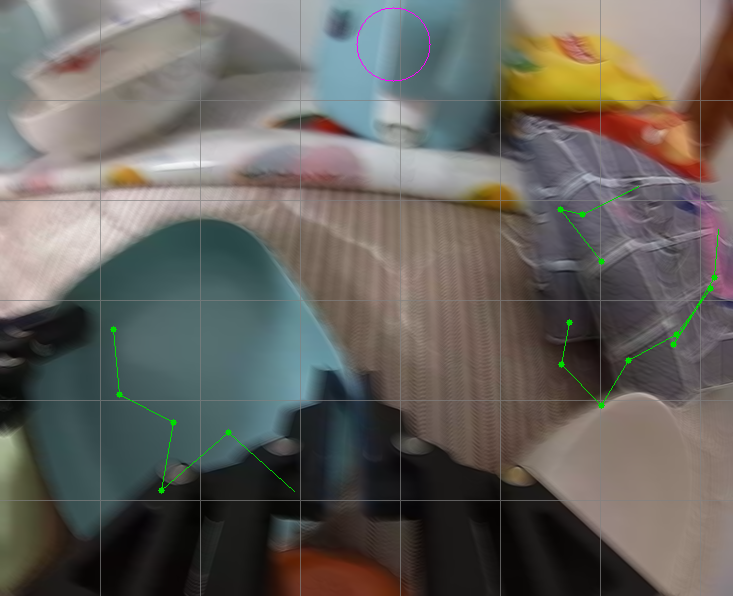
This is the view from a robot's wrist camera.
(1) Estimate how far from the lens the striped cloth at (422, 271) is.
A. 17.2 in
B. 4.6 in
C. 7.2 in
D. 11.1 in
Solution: C
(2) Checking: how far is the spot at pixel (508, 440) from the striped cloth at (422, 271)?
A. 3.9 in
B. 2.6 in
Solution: A
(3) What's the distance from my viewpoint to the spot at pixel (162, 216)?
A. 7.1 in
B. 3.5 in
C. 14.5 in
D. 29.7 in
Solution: A
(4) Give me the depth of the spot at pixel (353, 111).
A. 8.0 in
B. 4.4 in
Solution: A
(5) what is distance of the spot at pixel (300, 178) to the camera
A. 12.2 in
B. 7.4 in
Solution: B
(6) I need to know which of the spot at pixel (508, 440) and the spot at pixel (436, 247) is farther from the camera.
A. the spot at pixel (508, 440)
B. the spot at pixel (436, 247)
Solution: B
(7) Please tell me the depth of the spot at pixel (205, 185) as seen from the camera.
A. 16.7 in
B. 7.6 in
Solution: B
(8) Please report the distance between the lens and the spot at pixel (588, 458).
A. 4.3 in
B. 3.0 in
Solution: A
